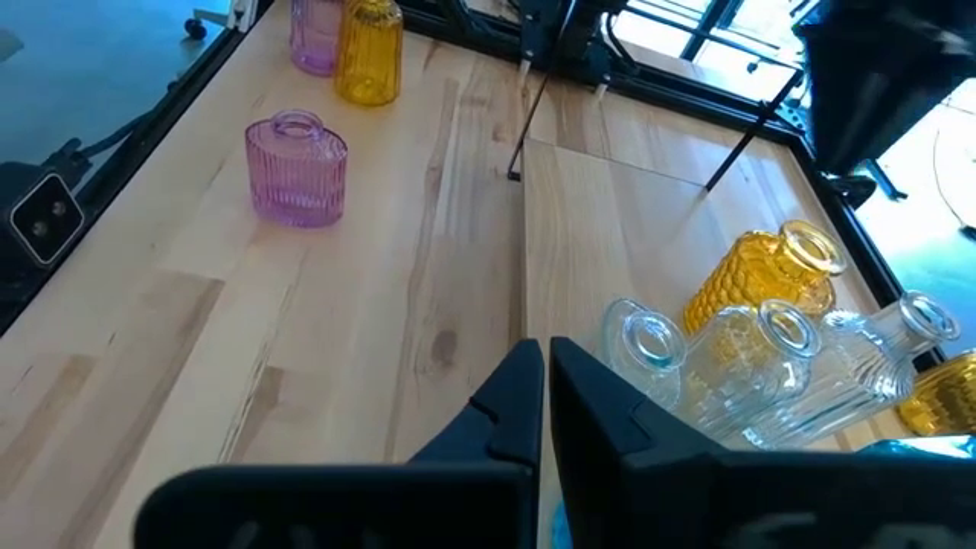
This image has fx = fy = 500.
Prompt: Which piece, right or left, would the yellow vase at <937, 412> land in if the picture were sliced top to bottom at a point between the small amber vase at <371, 35> and the yellow vase at <937, 412>?
Response: right

Prompt: If the arm is centered on the yellow vase at <937, 412> and needs to be centered on the small amber vase at <371, 35>, does it move left or right in the camera view?
Response: left

